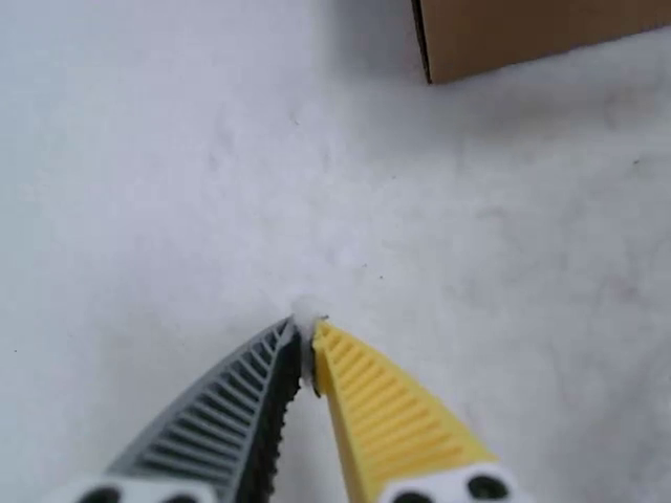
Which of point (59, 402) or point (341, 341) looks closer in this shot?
point (341, 341)

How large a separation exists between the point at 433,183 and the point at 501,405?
0.076 m

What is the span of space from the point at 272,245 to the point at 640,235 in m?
0.121

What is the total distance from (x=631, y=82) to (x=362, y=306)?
118 mm

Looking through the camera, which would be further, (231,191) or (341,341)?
(231,191)

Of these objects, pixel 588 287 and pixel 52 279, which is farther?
pixel 52 279

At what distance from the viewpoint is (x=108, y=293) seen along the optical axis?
0.193m

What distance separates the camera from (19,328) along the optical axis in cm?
20.1

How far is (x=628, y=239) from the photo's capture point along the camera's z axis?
0.144 metres

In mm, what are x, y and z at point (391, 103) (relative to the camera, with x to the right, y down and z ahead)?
(21, -57, 183)

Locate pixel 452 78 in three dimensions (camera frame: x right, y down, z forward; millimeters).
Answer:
(42, -63, 173)

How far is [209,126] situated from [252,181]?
0.125ft

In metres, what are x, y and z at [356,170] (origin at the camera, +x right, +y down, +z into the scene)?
(0.007, -0.031, 0.178)

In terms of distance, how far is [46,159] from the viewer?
23.1 cm

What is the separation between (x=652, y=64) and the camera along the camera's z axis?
0.160 m

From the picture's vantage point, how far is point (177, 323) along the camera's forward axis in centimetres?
17.9

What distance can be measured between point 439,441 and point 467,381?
0.060 meters

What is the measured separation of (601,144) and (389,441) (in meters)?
0.124

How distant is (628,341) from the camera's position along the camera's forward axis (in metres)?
0.135

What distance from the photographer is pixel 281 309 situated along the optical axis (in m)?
0.169

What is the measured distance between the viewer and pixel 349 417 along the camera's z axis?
9.6 cm
